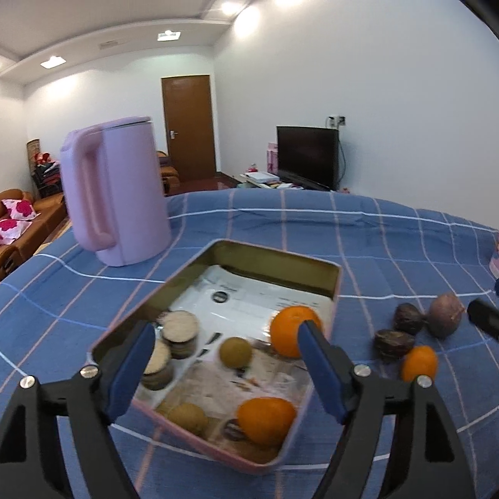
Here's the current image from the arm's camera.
What's the z-distance of the lilac kettle seen at 111,177 from the camera (centimetres)? Answer: 27.0
is the green-brown fruit seen at 235,352 over 1.6 centimetres wide
True or false? Answer: true
Determine the distance from the green-brown fruit seen at 235,352 to the lilac kettle seen at 111,177. Measure in centimetres. Answer: 25.9
